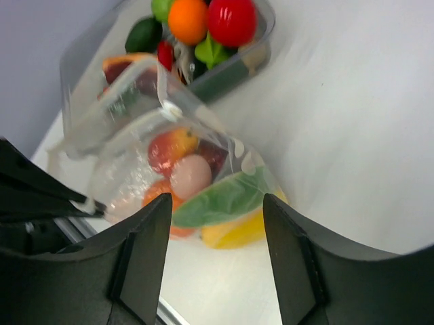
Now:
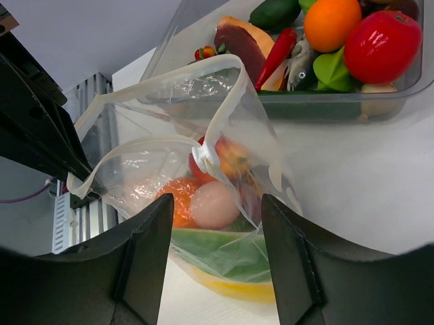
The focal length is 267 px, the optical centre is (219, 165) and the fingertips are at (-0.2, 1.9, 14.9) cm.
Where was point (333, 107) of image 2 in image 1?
[227, 74]
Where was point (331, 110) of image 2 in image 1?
[227, 78]
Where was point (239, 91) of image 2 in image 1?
[162, 82]
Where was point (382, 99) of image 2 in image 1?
[254, 48]
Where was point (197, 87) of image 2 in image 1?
[127, 99]
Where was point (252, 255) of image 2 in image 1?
[237, 188]
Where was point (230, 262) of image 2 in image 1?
[228, 200]
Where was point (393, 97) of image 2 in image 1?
[260, 42]
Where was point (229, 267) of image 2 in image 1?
[229, 205]
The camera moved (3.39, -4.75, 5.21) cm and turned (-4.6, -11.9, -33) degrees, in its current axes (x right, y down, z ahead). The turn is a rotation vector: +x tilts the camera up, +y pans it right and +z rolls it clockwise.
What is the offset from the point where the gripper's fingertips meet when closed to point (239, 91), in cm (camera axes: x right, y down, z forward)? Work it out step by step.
Same point in image 1: (162, 82)
Lens distortion: small
Corrected for the turn = (162, 82) rotated by (4.6, 11.9, 33) degrees = (276, 57)
Parallax in x = 276 - 239 = 37 px
Pixels from centre = 276 - 219 = 57 px
Depth = (focal length * move right - pixels from centre * move ahead) / parallax = (267 * 3.39 - 57 * 5.21) / 37 = (905.13 - 296.97) / 37 = 608.16 / 37 = 16.4 cm
Right of the camera = (x - centre x) * depth / focal length = (239 - 219) * 16.4 / 267 = 1.2 cm
Down from the camera = (y - centre y) * depth / focal length = (91 - 165) * 16.4 / 267 = -4.5 cm
From the fingertips = (right, down, depth) - fingertips = (1.2, -4.5, 16.4) - (-0.2, 1.9, 14.9) = (1.4, -6.4, 1.5) cm
Between the fingers? no
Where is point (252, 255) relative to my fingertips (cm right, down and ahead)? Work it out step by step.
Same point in image 1: (237, 188)
Lens distortion: small
Corrected for the turn = (237, 188) rotated by (4.6, 11.9, 33) degrees = (281, 190)
Parallax in y = 190 - 255 = -65 px
Pixels from centre = 190 - 165 = 25 px
Depth = (focal length * move down - pixels from centre * move ahead) / parallax = (267 * (-4.75) - 25 * 5.21) / (-65) = (-1268.25 - 130.25) / (-65) = -1398.5 / (-65) = 21.5 cm
Right of the camera = (x - centre x) * depth / focal length = (252 - 219) * 21.5 / 267 = 2.7 cm
Down from the camera = (y - centre y) * depth / focal length = (255 - 165) * 21.5 / 267 = 7.2 cm
From the fingertips = (right, down, depth) - fingertips = (2.7, 7.2, 21.5) - (-0.2, 1.9, 14.9) = (2.9, 5.3, 6.6) cm
Between the fingers? no
